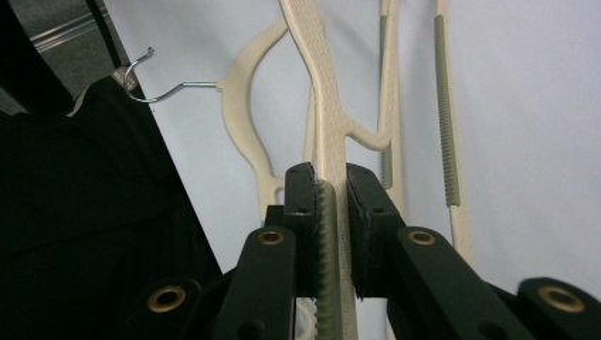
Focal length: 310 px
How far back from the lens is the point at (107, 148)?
29.3 centimeters
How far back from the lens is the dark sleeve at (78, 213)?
24.0 centimeters
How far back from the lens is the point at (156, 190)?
28.5 centimeters
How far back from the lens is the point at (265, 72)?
23.5 centimeters
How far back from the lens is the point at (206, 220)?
19.3 centimeters
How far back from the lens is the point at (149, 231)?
26.5 centimeters
